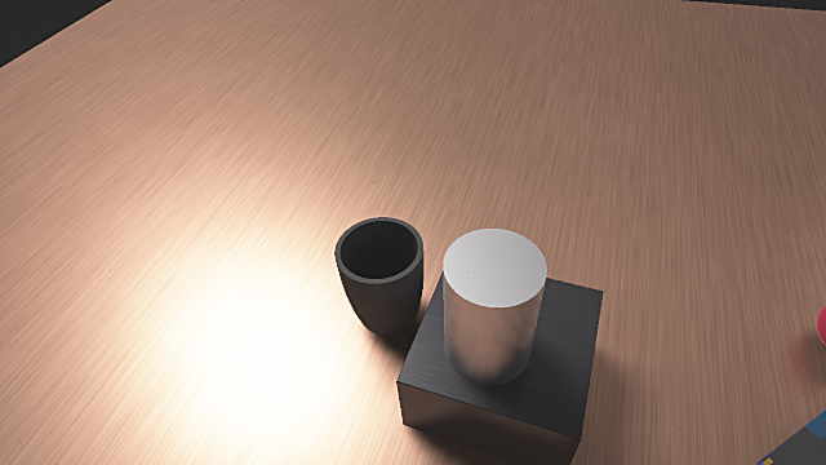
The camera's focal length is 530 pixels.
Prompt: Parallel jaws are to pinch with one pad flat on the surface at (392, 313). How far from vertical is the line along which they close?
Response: 84 degrees

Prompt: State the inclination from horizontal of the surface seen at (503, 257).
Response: 0 degrees

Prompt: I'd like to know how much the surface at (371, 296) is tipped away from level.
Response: 89 degrees

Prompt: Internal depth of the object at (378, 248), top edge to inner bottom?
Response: 6.2 centimeters

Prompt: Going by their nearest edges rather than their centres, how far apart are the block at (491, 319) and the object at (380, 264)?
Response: 1.2 centimeters

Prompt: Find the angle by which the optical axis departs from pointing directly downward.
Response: 44 degrees

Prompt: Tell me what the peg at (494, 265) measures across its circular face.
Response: 4.7 centimeters

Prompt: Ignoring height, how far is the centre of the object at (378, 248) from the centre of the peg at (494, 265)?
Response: 8.9 centimeters

